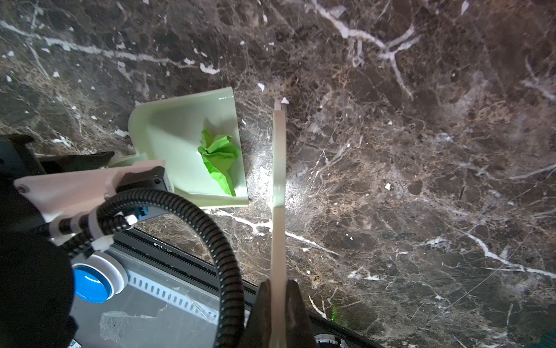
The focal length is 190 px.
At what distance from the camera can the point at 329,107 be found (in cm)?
20.4

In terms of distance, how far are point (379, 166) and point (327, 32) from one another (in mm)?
139

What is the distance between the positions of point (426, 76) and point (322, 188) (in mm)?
143

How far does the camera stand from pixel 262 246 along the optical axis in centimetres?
28.5

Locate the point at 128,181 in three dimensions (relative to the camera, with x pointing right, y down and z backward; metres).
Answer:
(-0.111, 0.000, -0.147)

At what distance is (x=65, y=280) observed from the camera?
97 mm

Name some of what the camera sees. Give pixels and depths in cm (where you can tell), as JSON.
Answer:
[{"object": "pale green dustpan", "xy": [180, 135], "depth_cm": 23.8}, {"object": "bright green crumpled paper scrap", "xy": [220, 157], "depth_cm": 22.6}, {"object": "pale brush", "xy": [278, 180]}]

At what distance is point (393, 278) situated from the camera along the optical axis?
10.82 inches

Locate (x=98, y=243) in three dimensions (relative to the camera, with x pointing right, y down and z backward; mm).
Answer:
(-109, 35, -119)

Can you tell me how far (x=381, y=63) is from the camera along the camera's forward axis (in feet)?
0.604

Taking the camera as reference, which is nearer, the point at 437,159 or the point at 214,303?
the point at 437,159

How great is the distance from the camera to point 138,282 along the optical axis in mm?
348

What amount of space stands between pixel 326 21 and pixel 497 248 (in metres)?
0.314

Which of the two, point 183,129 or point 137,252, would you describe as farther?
point 137,252

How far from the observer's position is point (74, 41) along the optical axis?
212 mm

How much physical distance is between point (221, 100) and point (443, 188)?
0.265 m

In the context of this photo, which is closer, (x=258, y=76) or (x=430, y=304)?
(x=258, y=76)

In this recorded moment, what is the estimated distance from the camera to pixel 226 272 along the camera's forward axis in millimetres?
85
